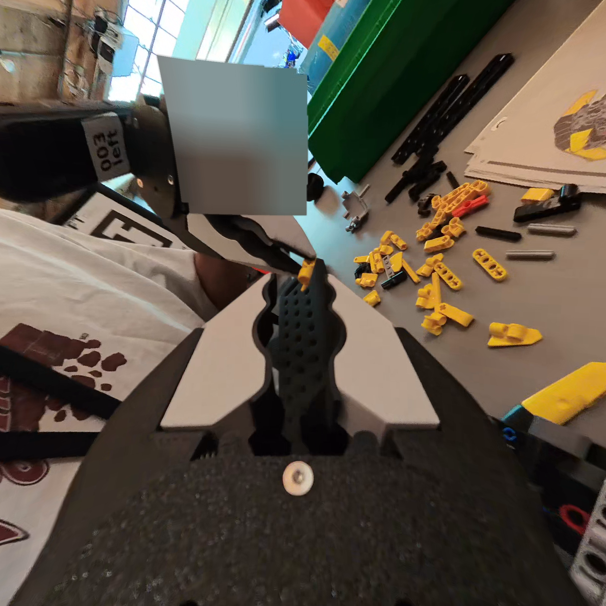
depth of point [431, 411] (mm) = 66
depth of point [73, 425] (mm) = 174
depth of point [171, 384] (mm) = 73
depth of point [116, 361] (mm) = 217
